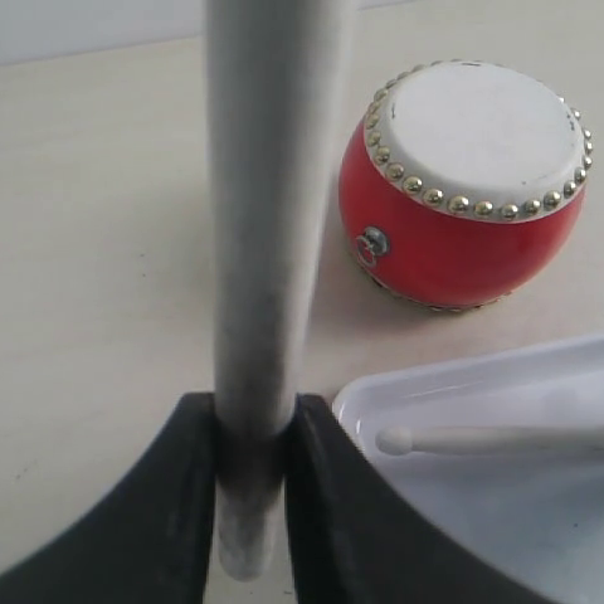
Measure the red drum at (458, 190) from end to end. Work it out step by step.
Physical size ≈ 15.2 cm
Edge pixels: (419, 302), (503, 68)
Size in the image = √((503 - 419)² + (302 - 68)²) = 249 px
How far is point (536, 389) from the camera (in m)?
0.374
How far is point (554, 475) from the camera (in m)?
0.343
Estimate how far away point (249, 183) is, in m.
0.068
